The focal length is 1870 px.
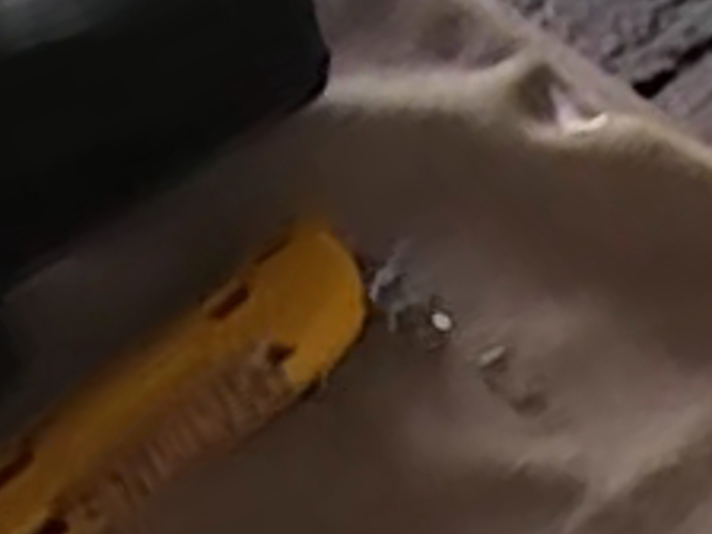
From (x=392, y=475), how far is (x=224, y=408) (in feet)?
0.13

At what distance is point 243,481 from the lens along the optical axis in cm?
42.6

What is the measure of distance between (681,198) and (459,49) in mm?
73

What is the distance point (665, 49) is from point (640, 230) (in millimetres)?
1185

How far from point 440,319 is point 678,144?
0.243ft

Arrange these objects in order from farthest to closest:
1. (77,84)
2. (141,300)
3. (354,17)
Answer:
(354,17) → (141,300) → (77,84)

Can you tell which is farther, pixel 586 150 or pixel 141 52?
pixel 586 150

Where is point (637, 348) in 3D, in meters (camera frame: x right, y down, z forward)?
(0.066, 0.019, 0.452)

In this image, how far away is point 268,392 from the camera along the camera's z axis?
0.43 meters

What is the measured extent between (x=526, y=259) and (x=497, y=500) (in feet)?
0.22

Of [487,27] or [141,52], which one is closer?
[141,52]

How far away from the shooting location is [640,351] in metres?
0.45

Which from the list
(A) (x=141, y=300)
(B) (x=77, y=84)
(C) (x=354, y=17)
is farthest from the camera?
(C) (x=354, y=17)

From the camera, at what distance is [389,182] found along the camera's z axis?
47.1 cm

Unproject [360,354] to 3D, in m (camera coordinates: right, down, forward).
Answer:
(0.001, 0.021, 0.450)

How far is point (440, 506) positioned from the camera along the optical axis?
42.5 centimetres

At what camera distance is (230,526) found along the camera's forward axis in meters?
0.42

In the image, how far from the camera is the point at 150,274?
18.08 inches

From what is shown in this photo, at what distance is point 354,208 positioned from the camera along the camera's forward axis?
18.43 inches

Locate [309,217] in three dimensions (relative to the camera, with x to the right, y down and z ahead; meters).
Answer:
(-0.012, -0.012, 0.467)

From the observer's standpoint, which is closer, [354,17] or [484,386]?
[484,386]

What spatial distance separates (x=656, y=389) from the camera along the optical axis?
1.458 ft

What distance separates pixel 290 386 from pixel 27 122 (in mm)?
87
